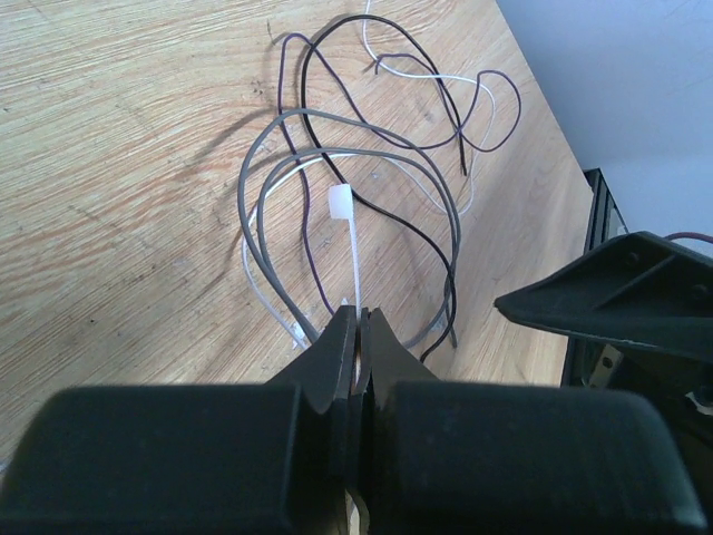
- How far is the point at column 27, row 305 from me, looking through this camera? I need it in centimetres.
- 14.1 cm
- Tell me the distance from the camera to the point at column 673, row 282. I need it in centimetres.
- 18.1 cm
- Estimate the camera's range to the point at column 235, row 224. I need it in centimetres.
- 20.3 cm
